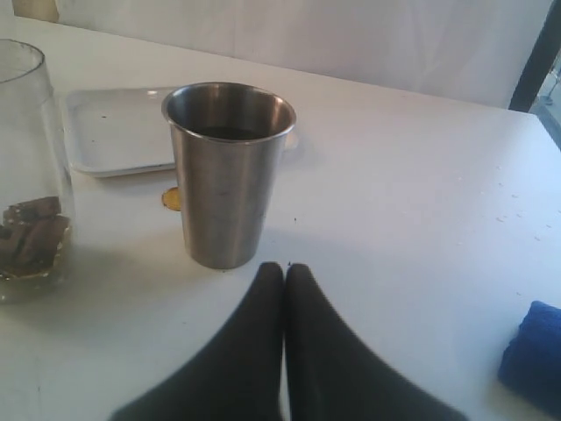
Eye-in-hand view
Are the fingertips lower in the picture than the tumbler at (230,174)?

yes

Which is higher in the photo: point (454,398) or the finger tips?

the finger tips

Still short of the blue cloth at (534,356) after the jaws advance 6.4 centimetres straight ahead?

yes

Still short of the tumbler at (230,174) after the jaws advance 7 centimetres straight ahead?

yes

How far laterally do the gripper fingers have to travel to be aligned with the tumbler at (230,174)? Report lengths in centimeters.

left: 3.0 centimetres

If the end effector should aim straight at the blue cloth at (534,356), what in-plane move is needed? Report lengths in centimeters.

right: 16.1 centimetres, down: 12.0 centimetres

